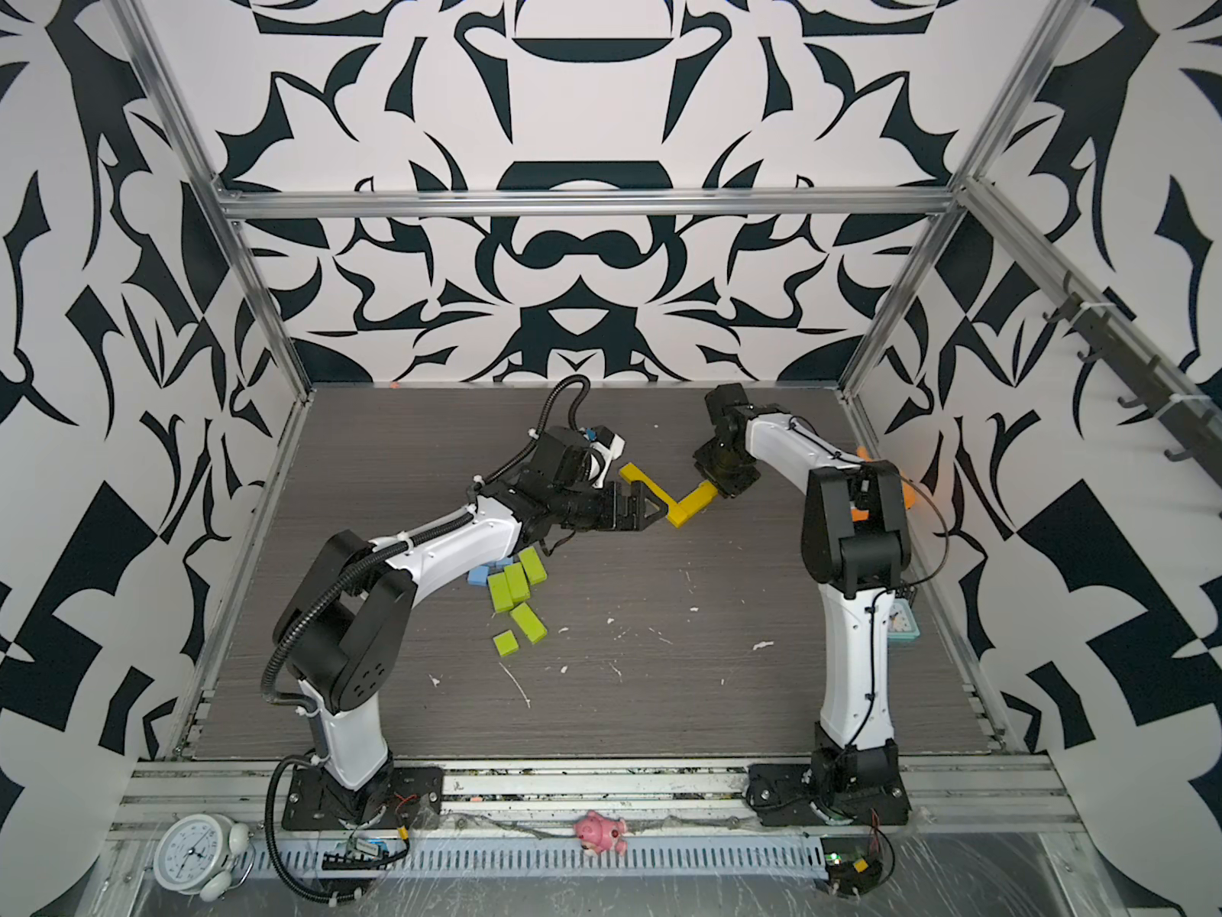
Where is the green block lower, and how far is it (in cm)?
(523, 616), 90.2 cm
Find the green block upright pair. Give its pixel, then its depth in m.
(507, 588), 0.932 m
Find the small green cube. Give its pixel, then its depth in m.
(506, 643), 0.877 m
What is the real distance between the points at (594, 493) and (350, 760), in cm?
41.5
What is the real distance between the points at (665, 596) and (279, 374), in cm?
88.6
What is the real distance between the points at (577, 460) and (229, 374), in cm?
67.9
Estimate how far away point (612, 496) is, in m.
0.77
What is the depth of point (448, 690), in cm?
85.2
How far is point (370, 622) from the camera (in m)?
0.47
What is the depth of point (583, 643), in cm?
88.4
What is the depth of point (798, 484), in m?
0.70
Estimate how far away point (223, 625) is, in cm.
95.7
